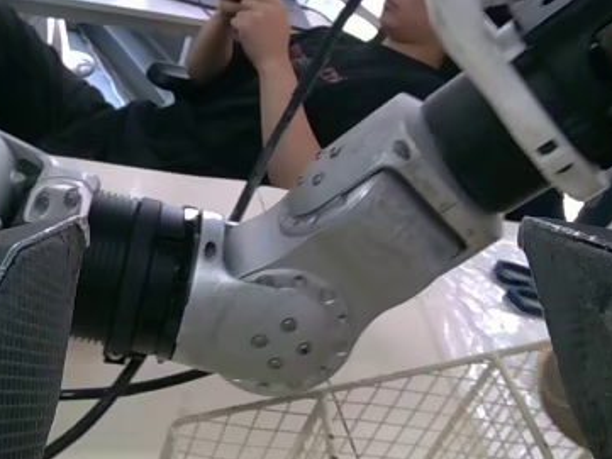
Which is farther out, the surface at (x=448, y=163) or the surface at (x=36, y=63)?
The surface at (x=36, y=63)

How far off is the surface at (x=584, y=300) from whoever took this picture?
0.088 m

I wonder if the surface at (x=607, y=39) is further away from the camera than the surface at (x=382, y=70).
No

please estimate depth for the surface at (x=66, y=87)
1.074 m

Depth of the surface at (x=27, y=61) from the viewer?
1.025 m

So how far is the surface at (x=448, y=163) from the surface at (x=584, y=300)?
0.132 m

